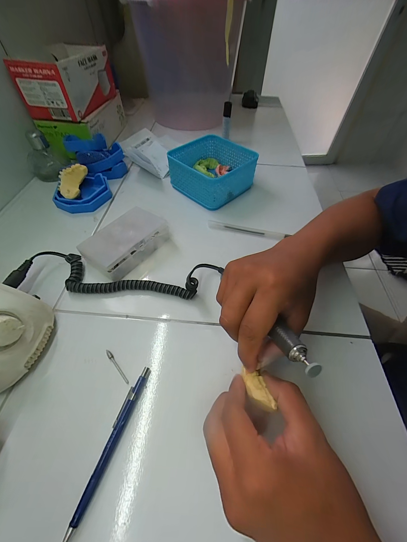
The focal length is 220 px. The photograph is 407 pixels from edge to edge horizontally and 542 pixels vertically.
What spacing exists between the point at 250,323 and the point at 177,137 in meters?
0.555

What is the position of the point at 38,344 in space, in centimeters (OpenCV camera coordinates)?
(-17.9, 8.0, 23.6)

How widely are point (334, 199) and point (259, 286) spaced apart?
79.01 inches

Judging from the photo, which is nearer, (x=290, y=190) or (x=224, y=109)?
(x=290, y=190)

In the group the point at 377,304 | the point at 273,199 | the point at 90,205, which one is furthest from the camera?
the point at 377,304

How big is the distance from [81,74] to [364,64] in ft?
6.650

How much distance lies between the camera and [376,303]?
749 mm

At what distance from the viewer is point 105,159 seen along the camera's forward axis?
429 millimetres

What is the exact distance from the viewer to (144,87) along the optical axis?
2.490 ft

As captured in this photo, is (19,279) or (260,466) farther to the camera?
(19,279)

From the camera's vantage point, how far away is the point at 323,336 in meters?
0.269

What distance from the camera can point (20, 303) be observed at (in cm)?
23.4

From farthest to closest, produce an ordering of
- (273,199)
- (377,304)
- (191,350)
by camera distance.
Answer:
1. (377,304)
2. (273,199)
3. (191,350)

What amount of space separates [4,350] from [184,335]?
0.581ft

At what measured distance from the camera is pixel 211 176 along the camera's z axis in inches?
17.20

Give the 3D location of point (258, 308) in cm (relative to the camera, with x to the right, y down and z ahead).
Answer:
(4.6, 3.1, 18.0)

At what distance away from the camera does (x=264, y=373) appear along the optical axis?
7.94 inches

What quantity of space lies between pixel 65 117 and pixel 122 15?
433mm

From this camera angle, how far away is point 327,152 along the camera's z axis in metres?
1.959

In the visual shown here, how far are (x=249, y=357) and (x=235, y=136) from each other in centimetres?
73.8

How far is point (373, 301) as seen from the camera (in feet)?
2.466

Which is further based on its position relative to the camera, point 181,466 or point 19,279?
point 19,279

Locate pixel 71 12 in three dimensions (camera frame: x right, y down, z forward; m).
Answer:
(-0.366, -0.714, 0.602)
